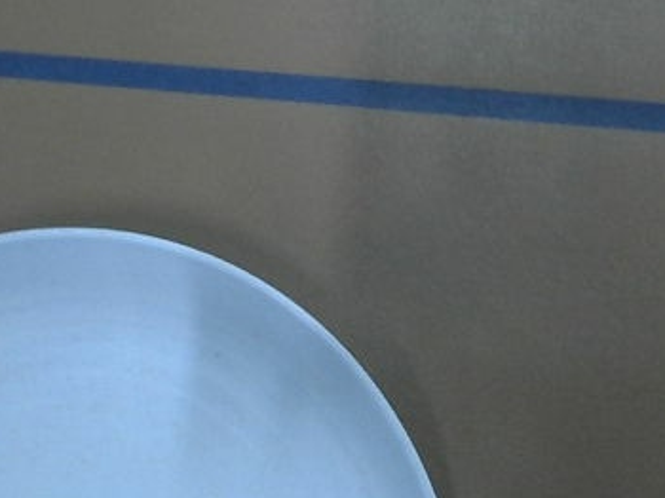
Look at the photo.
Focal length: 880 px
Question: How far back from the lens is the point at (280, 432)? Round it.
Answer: 26 cm

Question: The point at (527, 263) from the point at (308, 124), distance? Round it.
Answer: 8 cm

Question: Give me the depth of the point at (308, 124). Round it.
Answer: 29 cm

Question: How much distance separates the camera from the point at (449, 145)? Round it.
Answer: 28 cm

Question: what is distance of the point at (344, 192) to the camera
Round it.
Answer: 28 cm

